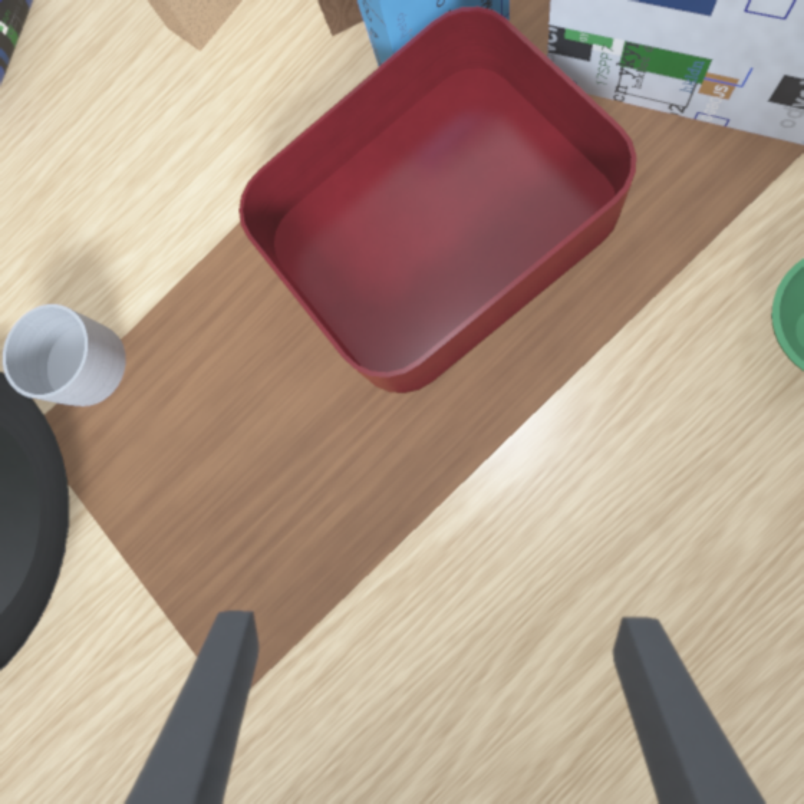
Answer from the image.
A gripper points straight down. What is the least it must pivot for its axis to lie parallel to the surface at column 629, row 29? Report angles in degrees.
0 degrees.
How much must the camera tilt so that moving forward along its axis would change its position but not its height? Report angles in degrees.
76 degrees.
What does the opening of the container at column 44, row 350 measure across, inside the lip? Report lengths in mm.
62 millimeters.
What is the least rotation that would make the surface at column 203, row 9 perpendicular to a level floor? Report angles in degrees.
0 degrees.
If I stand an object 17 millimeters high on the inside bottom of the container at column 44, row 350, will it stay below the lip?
Yes.
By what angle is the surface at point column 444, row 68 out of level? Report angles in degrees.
90 degrees.
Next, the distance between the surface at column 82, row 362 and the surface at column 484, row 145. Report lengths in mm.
317 millimeters.
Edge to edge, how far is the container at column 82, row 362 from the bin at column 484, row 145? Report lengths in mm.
132 millimeters.
